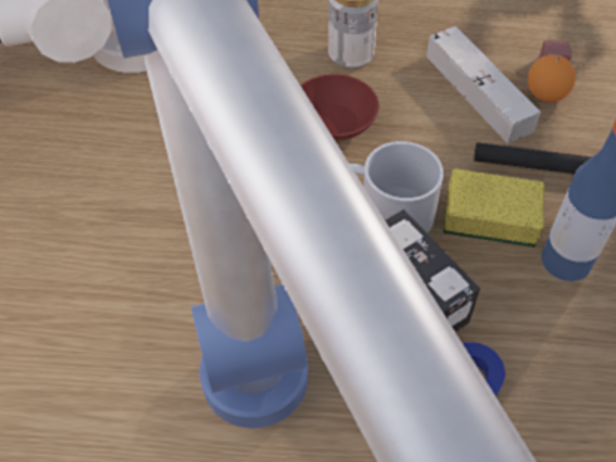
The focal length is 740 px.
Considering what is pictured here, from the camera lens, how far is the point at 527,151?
36.49 inches

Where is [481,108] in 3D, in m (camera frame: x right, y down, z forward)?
(0.233, -0.165, 0.994)

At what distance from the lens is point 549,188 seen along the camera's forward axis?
0.923m

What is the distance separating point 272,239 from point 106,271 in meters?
0.520

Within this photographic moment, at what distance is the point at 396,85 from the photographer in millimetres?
1038

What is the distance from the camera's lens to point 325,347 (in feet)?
1.160

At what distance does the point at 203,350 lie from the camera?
65.0 centimetres

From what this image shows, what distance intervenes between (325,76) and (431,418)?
2.440ft

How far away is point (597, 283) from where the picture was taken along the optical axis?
0.835 m

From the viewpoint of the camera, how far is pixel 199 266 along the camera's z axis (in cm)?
62.1

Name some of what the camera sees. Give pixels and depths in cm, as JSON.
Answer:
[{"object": "mug", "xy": [403, 181], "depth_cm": 91.3}, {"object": "jar", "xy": [352, 20], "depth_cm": 98.8}, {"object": "bottle", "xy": [595, 200], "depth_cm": 72.8}]

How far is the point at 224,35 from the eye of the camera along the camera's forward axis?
43.2 centimetres

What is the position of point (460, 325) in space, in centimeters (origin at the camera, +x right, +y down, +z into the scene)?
(16.5, 10.3, 79.2)
